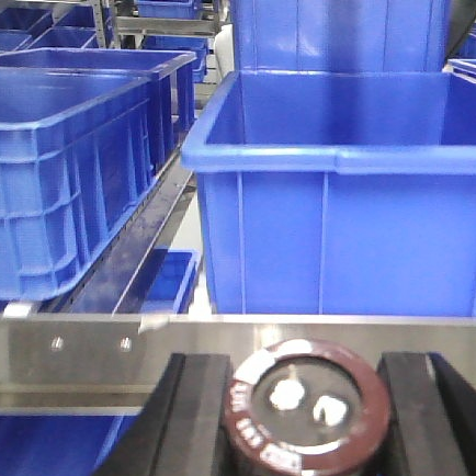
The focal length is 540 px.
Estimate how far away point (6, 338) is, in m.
0.447
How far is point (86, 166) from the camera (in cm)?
56.0
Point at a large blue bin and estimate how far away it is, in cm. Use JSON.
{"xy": [352, 200], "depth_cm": 43.0}
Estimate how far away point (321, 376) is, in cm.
9.9
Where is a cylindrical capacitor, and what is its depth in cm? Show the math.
Pixel: (306, 406)
Edges: (228, 432), (385, 432)
Span in pixels = 385 - 228 = 157 px
True span ≈ 2.5 cm
Distance = focal length · true span / span in pixels = 540 · 2.5 / 157 = 8.6 cm
